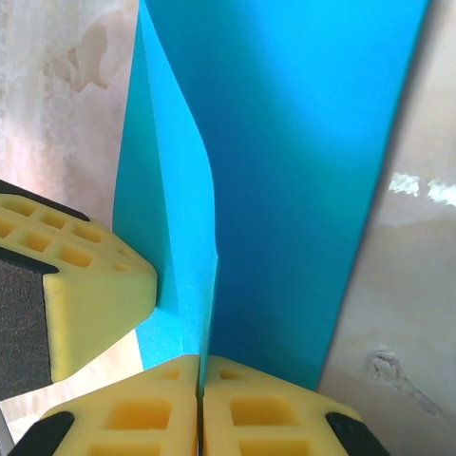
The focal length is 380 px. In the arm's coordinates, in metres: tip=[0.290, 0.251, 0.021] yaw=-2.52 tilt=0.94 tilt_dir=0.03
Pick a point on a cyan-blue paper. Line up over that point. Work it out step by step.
Cyan-blue paper: pixel (261, 102)
Spot straight below the gripper: (233, 363)
Error right in the image ≈ 0.016 m
Error up in the image ≈ 0.065 m
Image right, in the arm's axes = (cos(yaw), sin(yaw)) = (cos(-2.52), sin(-2.52)) = (-0.813, -0.582)
Image up, in the arm's axes = (-sin(yaw), cos(yaw)) = (0.582, -0.813)
Move = error right * image right + error up * image up = 0.016 * (-0.813, -0.582) + 0.065 * (0.582, -0.813) = (0.025, -0.062) m
Goal = tip + move = (0.290, 0.251) + (0.025, -0.062) = (0.315, 0.189) m
Distance to move = sqrt(0.025^2 + (-0.062)^2) = 0.067 m
Lined up before moving (within 0.02 m)? 0.067 >= 0.02, so no
